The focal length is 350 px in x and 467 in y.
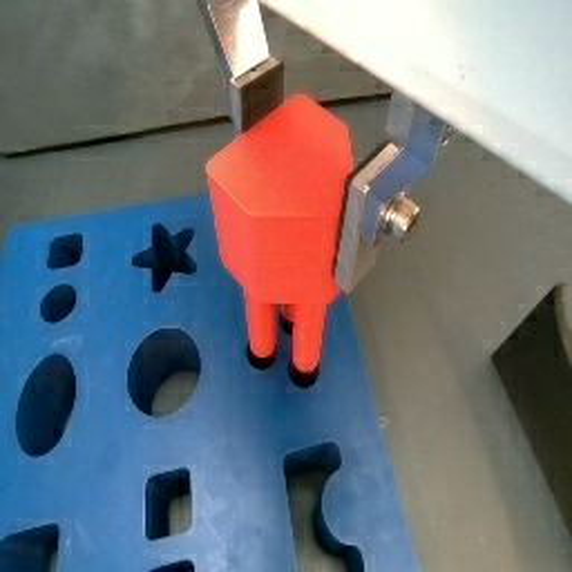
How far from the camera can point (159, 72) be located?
0.360 metres

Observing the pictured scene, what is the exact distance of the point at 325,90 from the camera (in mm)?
391

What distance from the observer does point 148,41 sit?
0.352 metres

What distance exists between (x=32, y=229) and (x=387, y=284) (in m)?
0.278

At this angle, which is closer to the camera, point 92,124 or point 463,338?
point 463,338

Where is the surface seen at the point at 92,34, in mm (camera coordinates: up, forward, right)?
(189, 343, -185)

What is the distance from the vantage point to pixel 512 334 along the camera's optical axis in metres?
0.247

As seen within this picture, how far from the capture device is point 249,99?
0.444 feet

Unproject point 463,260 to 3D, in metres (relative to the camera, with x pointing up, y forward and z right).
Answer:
(0.019, 0.312, 0.165)

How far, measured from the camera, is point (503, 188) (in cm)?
35.1

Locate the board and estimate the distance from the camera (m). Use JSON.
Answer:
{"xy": [349, 425], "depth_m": 0.197}

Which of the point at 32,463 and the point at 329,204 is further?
the point at 32,463

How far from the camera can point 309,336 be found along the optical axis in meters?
0.176

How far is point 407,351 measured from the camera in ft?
0.895

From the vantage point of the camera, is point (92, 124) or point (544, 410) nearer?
point (544, 410)

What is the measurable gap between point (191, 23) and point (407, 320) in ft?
1.001

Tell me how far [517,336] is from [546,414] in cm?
4.1

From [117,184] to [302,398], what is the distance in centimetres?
25.5
